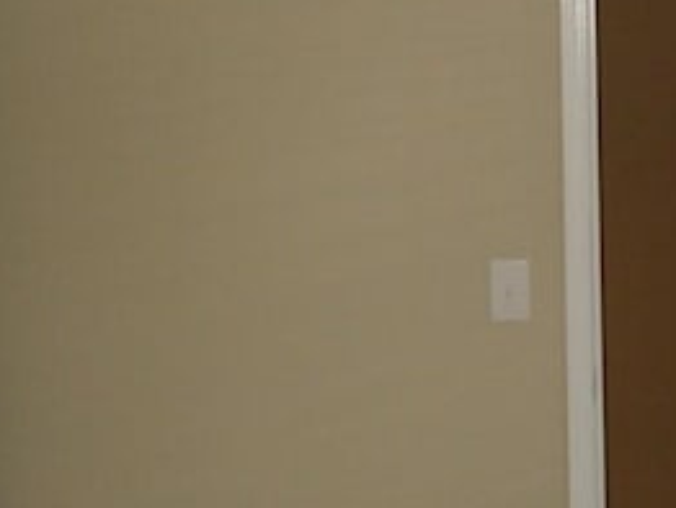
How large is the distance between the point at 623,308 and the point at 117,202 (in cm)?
176

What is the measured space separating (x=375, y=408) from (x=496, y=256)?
0.41 metres

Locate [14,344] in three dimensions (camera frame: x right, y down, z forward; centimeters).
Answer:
(-67, 19, 283)

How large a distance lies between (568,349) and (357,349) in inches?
17.4

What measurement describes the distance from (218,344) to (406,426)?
0.43 m

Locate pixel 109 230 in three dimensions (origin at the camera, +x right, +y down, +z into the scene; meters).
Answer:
(-0.47, -0.05, 2.75)

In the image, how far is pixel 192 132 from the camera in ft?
8.80

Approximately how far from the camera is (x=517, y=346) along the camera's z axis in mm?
2634

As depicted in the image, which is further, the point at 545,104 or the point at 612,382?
the point at 612,382

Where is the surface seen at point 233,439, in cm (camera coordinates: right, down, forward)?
(-21, 39, 277)

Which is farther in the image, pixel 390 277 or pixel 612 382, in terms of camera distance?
pixel 612 382

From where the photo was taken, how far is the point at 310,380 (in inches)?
107

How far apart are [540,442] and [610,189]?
1327mm

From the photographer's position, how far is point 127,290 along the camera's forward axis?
9.05 ft

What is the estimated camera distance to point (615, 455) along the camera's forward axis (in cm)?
393

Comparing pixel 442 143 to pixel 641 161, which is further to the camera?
pixel 641 161

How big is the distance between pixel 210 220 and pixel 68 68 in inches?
16.9

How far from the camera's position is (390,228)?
104 inches

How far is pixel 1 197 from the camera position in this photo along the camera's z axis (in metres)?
2.79

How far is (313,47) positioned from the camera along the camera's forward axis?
2614mm

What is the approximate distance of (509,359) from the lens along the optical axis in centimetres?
264
